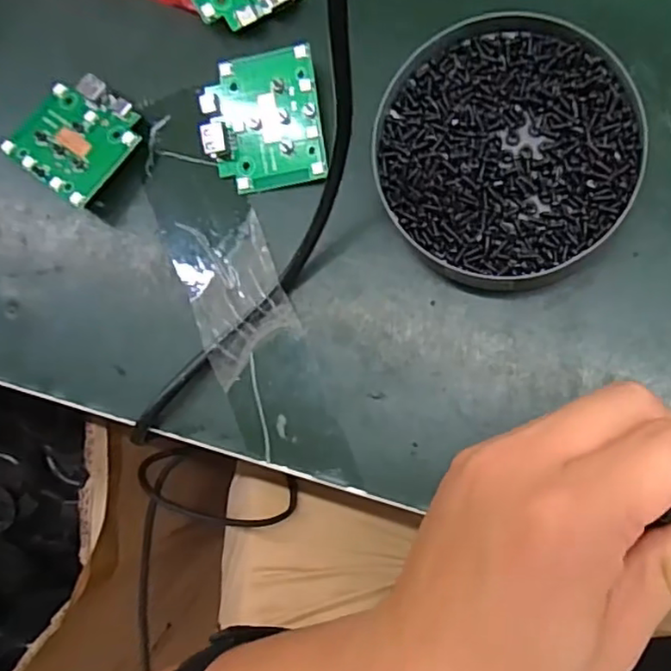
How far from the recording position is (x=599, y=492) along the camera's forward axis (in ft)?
0.465

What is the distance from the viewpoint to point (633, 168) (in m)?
0.244

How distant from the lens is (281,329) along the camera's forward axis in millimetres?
293

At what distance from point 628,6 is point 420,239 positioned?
146 millimetres

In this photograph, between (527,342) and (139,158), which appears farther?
(139,158)

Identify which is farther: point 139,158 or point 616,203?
point 139,158

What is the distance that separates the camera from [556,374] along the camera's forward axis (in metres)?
0.254

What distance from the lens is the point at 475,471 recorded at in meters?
0.166

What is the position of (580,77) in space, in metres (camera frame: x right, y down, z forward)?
(0.107, -0.109, 0.260)

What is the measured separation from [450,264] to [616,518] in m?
0.143

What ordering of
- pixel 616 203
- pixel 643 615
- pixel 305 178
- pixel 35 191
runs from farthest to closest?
1. pixel 35 191
2. pixel 305 178
3. pixel 616 203
4. pixel 643 615

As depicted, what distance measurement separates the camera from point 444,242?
0.858 feet

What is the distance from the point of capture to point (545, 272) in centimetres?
24.8

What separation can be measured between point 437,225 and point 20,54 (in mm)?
227

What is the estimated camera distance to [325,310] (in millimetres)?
290

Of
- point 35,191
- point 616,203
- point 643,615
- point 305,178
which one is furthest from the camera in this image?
point 35,191

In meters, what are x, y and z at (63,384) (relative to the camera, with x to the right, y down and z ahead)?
(-0.124, 0.027, 0.321)

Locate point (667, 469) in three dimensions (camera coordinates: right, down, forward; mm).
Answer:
(88, 35, 145)

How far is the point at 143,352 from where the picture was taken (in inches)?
12.26

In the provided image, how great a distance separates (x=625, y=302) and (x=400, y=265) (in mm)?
102

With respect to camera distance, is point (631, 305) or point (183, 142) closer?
point (631, 305)

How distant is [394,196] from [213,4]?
128 mm

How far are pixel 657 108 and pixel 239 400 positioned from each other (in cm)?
23.2
